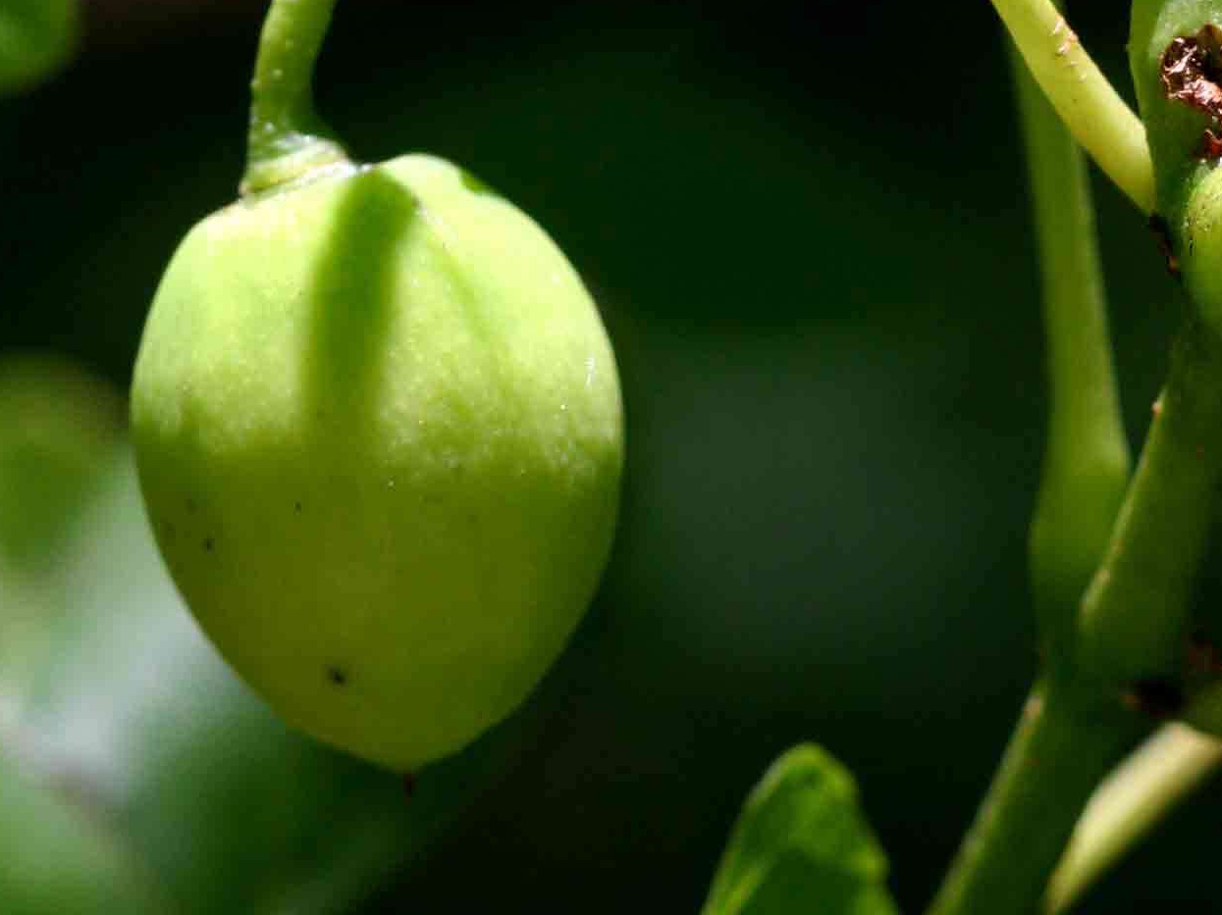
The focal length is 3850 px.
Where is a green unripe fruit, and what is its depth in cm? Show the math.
Position in the image: (381, 449)
Endpoints: (345, 165), (417, 765)
Size in pixels = sqrt((417 - 345)^2 + (765 - 165)^2) = 604 px
Physical size: about 2.7 cm
Distance = focal length * physical size / size in pixels = 3850 * 2.7 / 604 = 17.2 cm
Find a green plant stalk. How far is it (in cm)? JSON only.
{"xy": [1047, 140], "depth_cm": 18.4}
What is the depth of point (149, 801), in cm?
26.1
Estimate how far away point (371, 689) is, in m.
0.176
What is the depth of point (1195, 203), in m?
0.162
